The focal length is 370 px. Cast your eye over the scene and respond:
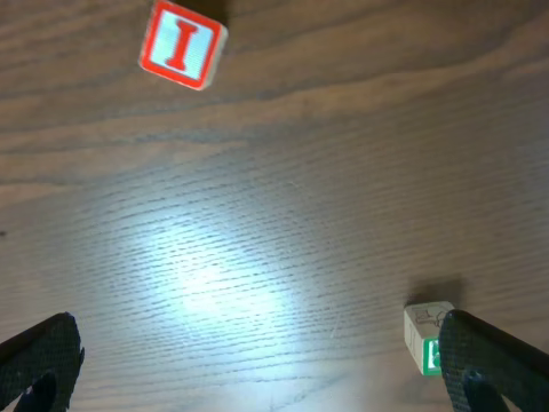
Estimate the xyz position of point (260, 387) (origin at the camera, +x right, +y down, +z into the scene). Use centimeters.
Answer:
(-1.1, 13.4, 27.3)

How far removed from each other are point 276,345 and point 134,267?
0.363 ft

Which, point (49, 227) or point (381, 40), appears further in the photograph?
point (49, 227)

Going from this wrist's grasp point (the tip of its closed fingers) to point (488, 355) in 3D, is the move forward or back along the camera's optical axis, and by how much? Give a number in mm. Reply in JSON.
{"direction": "back", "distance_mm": 20}

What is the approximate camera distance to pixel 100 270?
0.232 meters

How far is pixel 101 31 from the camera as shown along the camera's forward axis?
0.594ft

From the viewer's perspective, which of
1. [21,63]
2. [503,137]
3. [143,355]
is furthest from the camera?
[143,355]

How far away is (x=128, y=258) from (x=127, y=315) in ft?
0.146

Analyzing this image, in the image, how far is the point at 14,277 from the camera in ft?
0.757

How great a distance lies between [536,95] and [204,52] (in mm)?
175

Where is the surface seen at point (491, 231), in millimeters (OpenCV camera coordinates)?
(131, 16, 232)

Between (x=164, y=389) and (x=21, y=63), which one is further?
(x=164, y=389)

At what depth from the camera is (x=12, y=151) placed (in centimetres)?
20.1

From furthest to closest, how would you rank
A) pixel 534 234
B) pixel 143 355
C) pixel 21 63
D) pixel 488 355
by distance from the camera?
pixel 143 355
pixel 534 234
pixel 21 63
pixel 488 355

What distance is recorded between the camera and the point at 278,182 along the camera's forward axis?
21.5 centimetres

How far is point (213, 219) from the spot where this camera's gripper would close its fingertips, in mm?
133

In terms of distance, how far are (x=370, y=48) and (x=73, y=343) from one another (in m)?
0.182

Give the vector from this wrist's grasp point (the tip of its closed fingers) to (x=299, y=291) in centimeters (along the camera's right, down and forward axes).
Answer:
(2.1, 2.1, 14.8)

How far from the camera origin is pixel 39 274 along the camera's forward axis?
0.230 meters

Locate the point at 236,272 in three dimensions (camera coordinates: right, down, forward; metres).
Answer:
(-0.025, 0.043, 0.236)

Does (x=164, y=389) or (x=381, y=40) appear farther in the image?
(x=164, y=389)

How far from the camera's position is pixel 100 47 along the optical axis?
0.603 ft

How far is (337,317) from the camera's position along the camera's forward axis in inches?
9.92

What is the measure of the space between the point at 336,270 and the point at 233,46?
0.477 ft

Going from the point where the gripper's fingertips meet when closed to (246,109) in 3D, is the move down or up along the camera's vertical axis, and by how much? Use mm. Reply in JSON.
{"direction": "up", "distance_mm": 86}

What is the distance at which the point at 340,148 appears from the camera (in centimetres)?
20.9

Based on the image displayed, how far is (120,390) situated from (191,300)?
10.1 cm
